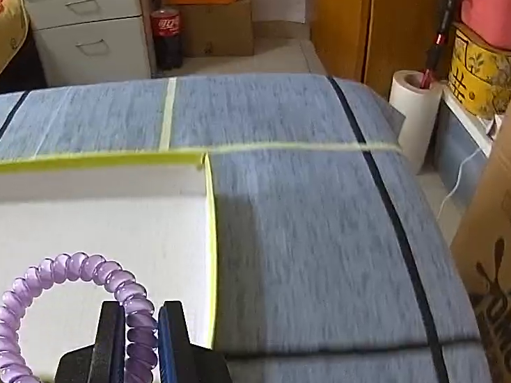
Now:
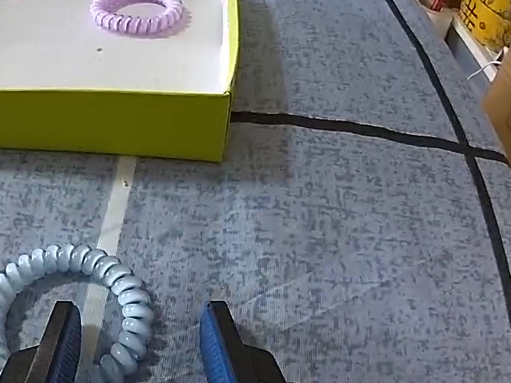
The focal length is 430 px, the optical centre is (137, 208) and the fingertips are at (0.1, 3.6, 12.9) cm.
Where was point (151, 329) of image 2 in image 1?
out of view
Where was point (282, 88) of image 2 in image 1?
[263, 314]
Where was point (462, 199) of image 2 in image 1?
out of view
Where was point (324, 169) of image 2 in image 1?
out of view
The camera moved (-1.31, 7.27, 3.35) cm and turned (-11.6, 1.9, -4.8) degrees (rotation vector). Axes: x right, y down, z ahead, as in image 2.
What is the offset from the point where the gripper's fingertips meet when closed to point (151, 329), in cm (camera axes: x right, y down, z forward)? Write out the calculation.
Same point in image 1: out of view, so can't triangulate
Depth by eye ≈ 12.5 cm
Right of the camera = (x - centre x) * depth / focal length = (151 - 137) * 12.5 / 430 = 0.4 cm
Down from the camera = (y - centre y) * depth / focal length = (329 - 208) * 12.5 / 430 = 3.5 cm
Offset = (right, down, depth) - fingertips = (0.4, 3.5, 12.5) - (0.1, 3.6, 12.9) = (0.3, -0.1, -0.4) cm
Would the fingertips close on that exact spot? yes
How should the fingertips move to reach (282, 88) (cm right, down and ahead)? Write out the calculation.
Same point in image 1: (263, 314)
Lens distortion: too large to triangulate
Depth by eye ≈ 18.5 cm
Right of the camera ≈ 6.7 cm
Down from the camera ≈ -5.5 cm
Offset = (right, down, depth) - fingertips = (6.7, -5.5, 18.5) - (0.1, 3.6, 12.9) = (6.6, -9.1, 5.6) cm
Would the fingertips close on that exact spot? no
